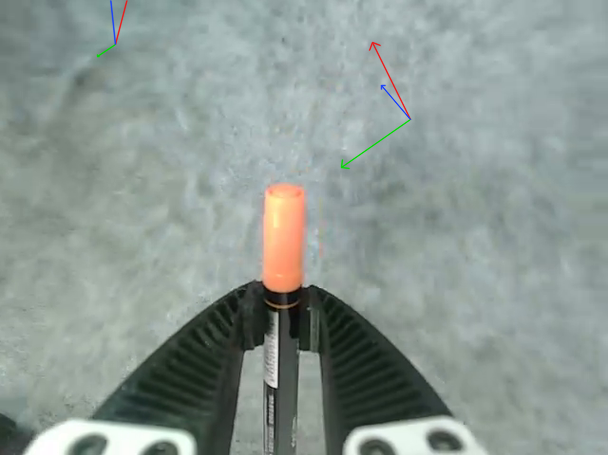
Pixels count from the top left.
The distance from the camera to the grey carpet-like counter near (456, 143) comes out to 144mm.
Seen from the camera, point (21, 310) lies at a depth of 185mm.
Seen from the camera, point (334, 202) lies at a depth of 156mm.
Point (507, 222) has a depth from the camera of 159mm.
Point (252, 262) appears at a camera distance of 170mm.
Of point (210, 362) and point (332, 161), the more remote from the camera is point (332, 161).
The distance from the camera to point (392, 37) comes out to 128mm.
